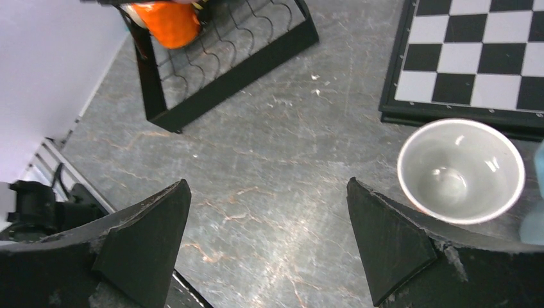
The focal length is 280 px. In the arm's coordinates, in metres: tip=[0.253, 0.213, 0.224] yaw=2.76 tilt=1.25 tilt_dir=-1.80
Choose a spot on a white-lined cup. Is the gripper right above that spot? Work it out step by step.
White-lined cup: at (461, 169)
Spot straight below the gripper: (343, 221)
Error right in the picture ~ 0.126 m
Error up in the picture ~ 0.044 m
Picture right, in the arm's axes = (cos(yaw), sin(yaw)) = (cos(2.76), sin(2.76)) = (-0.928, 0.372)
Picture up, in the arm's axes = (-sin(yaw), cos(yaw)) = (-0.372, -0.928)
Move = error right * picture right + error up * picture up = 0.126 * (-0.928, 0.372) + 0.044 * (-0.372, -0.928) = (-0.133, 0.006) m
Goal = tip + move = (0.253, 0.213) + (-0.133, 0.006) = (0.120, 0.219) m
Distance to move = sqrt((-0.133)**2 + 0.006**2) = 0.133 m
Lined up (within 0.02 m)? 0.133 >= 0.02, so no
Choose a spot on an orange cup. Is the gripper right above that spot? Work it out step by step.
Orange cup: at (168, 22)
Spot straight below the gripper: (343, 221)
Error right in the picture ~ -0.246 m
Error up in the picture ~ 0.328 m
Picture right, in the arm's axes = (cos(yaw), sin(yaw)) = (cos(2.76), sin(2.76)) = (-0.928, 0.372)
Picture up, in the arm's axes = (-sin(yaw), cos(yaw)) = (-0.372, -0.928)
Move = error right * picture right + error up * picture up = -0.246 * (-0.928, 0.372) + 0.328 * (-0.372, -0.928) = (0.106, -0.396) m
Goal = tip + move = (0.253, 0.213) + (0.106, -0.396) = (0.359, -0.183) m
Distance to move = sqrt(0.106**2 + (-0.396)**2) = 0.410 m
Lined up (within 0.02 m)? 0.410 >= 0.02, so no
